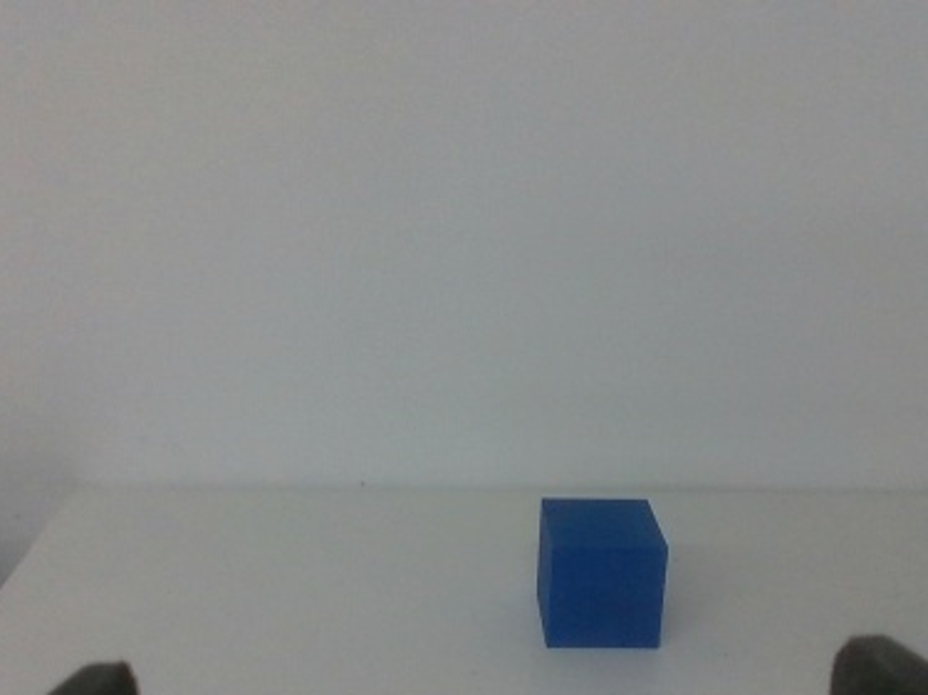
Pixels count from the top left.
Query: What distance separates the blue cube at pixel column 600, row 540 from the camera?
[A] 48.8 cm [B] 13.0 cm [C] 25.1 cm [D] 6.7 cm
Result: [A]
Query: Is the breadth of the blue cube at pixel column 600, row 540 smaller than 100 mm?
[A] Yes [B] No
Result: [A]
